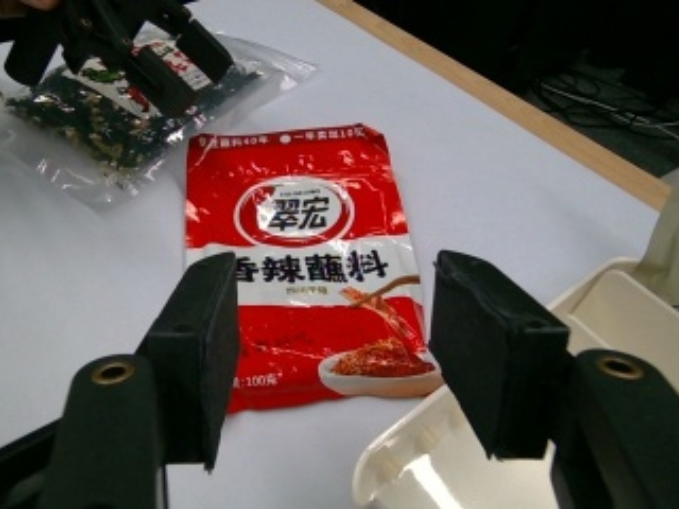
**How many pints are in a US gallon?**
There are 8 US pints in a US gallon.

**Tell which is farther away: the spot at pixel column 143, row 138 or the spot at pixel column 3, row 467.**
The spot at pixel column 143, row 138

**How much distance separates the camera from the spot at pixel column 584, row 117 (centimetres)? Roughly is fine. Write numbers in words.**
One hundred seventy-four centimetres

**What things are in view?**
Red seasoning packet, clear bag of dark flakes, cream tray, black grippers, table, cables

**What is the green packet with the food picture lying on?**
The packet with the food picture is red and white, not green, and it lies on a white table.

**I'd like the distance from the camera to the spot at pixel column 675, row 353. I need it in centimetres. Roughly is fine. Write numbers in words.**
Twenty-five centimetres

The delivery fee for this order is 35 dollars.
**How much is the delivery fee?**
35 dollars

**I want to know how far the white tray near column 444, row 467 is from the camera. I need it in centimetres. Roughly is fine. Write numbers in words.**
Twenty-four centimetres

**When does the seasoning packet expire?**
I can't tell the expiry date from this photo.

